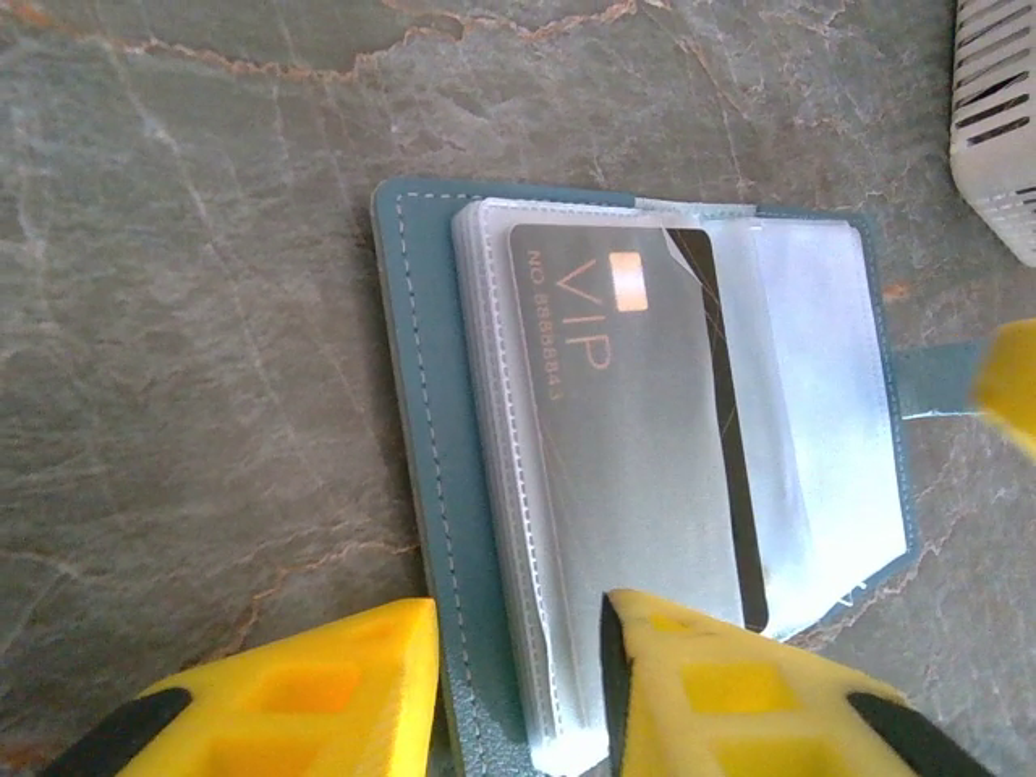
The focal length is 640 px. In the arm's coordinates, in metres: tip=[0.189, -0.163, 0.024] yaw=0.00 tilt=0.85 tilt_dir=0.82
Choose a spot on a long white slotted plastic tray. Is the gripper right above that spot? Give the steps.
Long white slotted plastic tray: pixel (994, 63)
Spot straight below the gripper: (482, 614)
Gap right in the picture ≈ 0.216 m
Gap up in the picture ≈ 0.170 m
Picture right, in the arm's axes = (cos(yaw), sin(yaw)) = (cos(0.00), sin(0.00)) = (1.000, 0.000)
Picture up, in the arm's axes = (-sin(yaw), cos(yaw)) = (0.000, 1.000)
Move = gap right × picture right + gap up × picture up = 0.216 × (1.000, 0.000) + 0.170 × (0.000, 1.000) = (0.216, 0.170) m
Goal = tip + move = (0.189, -0.163) + (0.216, 0.170) = (0.405, 0.007) m
Distance to move = √(0.216² + 0.170²) = 0.275 m
Lined up (within 0.02 m)? 0.275 ≥ 0.02, so no
